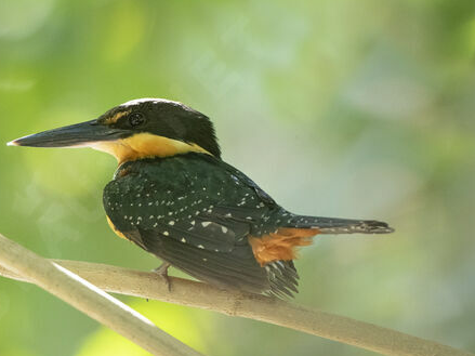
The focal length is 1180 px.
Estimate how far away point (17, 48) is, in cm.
47.3
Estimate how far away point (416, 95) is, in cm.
49.0
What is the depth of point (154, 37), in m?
0.482
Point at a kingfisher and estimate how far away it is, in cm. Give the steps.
Location: (196, 199)
Opposite edges: (69, 124), (297, 271)
Size in the image = √((297 − 69)² + (271 − 124)²) = 271 px
Real size ≈ 8.1 cm
Depth = focal length × real size ÷ size in the image = 1180 × 8.1 ÷ 271 = 35.3 cm
